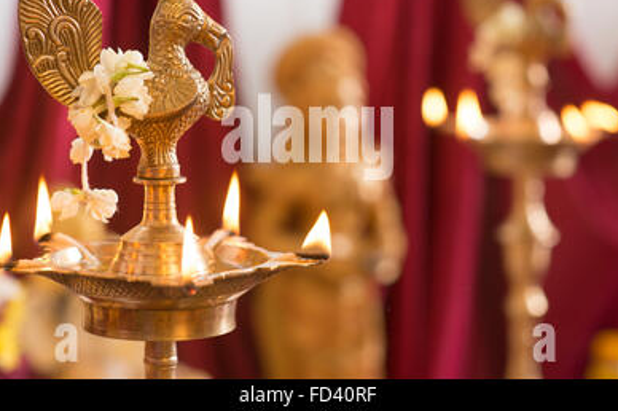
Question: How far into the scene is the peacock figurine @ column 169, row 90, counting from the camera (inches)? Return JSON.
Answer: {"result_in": 29.7}

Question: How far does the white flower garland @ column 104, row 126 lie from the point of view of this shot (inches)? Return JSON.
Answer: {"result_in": 28.8}

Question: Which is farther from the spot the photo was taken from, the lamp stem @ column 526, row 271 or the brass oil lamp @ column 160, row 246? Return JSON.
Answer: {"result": "lamp stem"}

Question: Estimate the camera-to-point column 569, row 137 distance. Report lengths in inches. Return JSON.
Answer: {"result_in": 53.4}

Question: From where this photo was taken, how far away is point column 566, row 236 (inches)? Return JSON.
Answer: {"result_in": 72.8}

